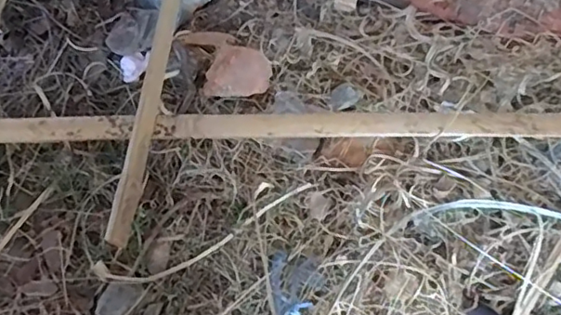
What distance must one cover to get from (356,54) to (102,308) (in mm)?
367

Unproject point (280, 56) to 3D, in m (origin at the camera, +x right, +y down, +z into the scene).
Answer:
(-0.002, -0.110, 0.596)

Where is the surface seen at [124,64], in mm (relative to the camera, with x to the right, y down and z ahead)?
(-171, -102, 589)

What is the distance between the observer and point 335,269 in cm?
54.9

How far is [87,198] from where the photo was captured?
55.3cm

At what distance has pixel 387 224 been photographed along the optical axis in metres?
0.553

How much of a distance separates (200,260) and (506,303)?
0.938 ft

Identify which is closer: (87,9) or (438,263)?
(438,263)

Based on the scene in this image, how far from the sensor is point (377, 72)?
60.1 centimetres

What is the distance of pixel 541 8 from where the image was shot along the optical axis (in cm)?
59.9

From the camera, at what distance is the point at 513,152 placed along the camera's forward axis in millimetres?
582

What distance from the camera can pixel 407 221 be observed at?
555 mm

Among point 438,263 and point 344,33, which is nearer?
point 438,263

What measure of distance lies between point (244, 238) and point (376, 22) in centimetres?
28.1

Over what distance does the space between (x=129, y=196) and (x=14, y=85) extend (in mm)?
240

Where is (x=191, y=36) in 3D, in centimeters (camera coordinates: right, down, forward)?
(-9.8, -13.3, 59.4)

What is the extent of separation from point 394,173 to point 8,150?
1.297ft

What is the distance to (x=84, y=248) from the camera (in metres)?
0.543

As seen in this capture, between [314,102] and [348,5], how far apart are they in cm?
10.8

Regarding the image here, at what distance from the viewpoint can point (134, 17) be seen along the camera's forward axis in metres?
0.589
